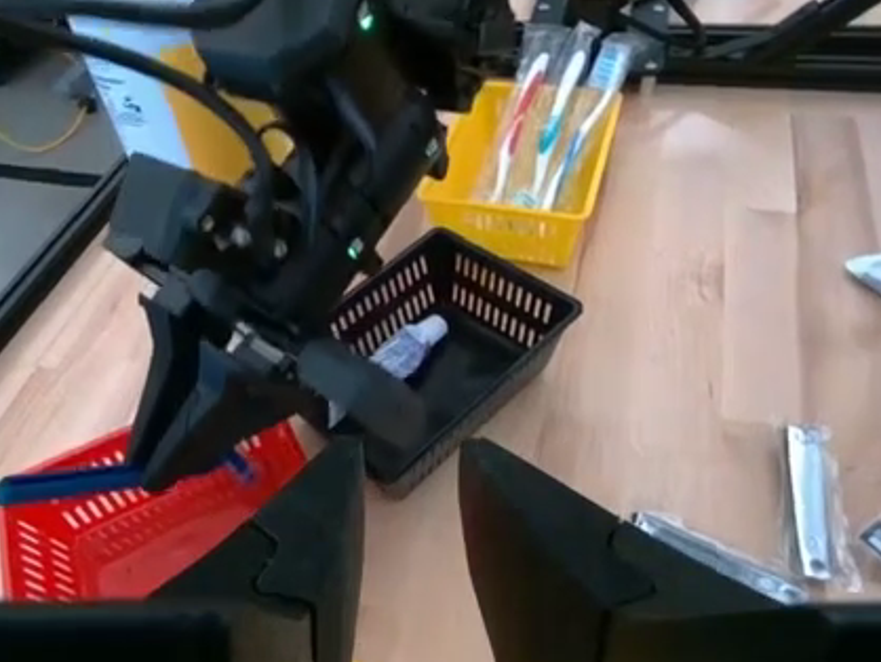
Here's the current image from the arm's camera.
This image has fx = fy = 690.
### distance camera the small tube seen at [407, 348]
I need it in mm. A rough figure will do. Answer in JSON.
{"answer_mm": 412}

